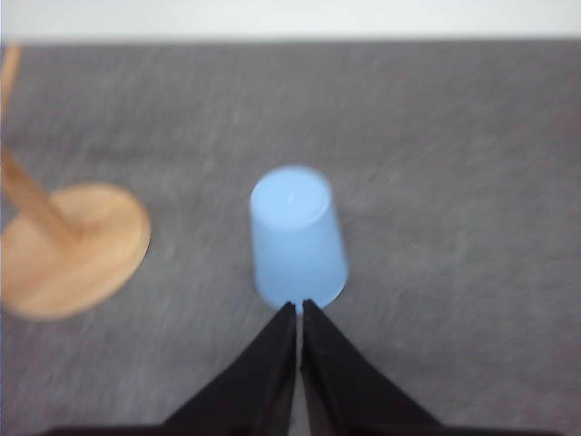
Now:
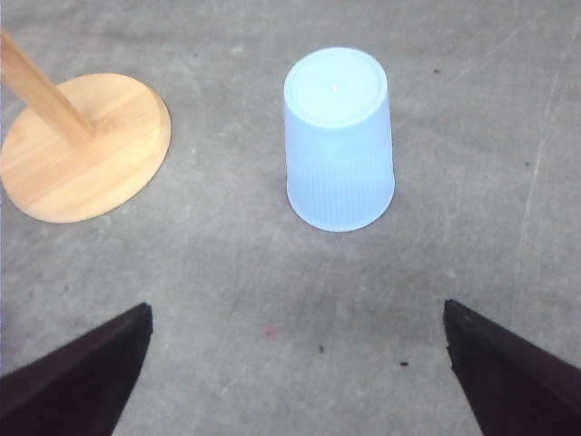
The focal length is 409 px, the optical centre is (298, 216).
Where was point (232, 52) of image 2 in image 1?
[204, 165]
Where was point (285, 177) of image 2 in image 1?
[253, 269]
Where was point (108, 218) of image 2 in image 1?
[91, 313]
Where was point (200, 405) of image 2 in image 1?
out of view
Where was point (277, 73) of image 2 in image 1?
[243, 181]
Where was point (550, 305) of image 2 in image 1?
[482, 366]
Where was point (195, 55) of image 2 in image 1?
[172, 169]
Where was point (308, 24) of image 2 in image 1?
[267, 143]
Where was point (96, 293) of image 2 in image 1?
[78, 385]
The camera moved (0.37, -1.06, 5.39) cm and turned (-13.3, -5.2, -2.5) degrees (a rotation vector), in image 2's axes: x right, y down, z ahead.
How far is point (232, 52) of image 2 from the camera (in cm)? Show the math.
Match in image 1: (204, 165)
Lens distortion: small
Corrected for the turn = (204, 165) rotated by (13.3, 5.2, 2.5) degrees = (243, 62)
Parallax in x = 243 − 232 = 11 px
Pixels from centre = 243 − 298 = -55 px
Depth = (focal length × move right − pixels from centre × move ahead) ÷ parallax = (409 × 0.37 − (-55) × 5.39) ÷ 11 = (151.33 − (-296.45)) ÷ 11 = 447.78 ÷ 11 = 40.7 cm
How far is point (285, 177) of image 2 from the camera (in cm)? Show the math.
Match in image 1: (253, 269)
Lens distortion: small
Corrected for the turn = (253, 269) rotated by (13.3, 5.2, 2.5) degrees = (290, 172)
Parallax in x = 290 − 285 = 5 px, too small to triangulate
Depth ≈ 33.1 cm
